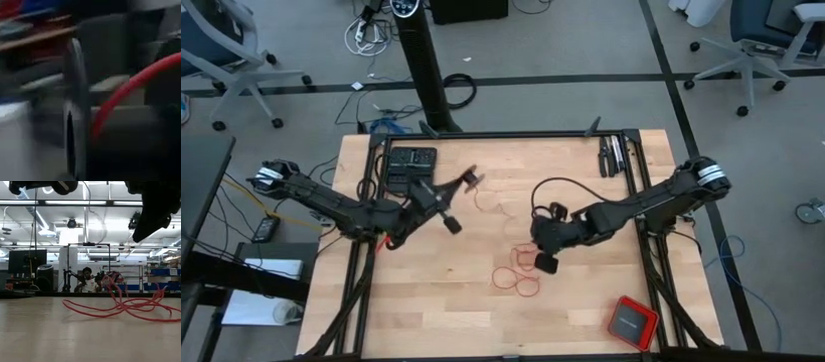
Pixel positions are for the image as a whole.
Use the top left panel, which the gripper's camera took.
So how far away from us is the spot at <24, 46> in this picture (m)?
Approximately 3.962 m.

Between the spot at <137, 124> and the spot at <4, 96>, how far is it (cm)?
I get 340.7 cm.

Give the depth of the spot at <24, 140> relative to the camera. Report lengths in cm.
Close to 259.1 cm.

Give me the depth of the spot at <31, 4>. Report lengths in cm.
Looks like 479.4 cm.

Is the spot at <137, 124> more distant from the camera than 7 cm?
Yep.

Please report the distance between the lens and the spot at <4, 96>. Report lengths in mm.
About 3439 mm.

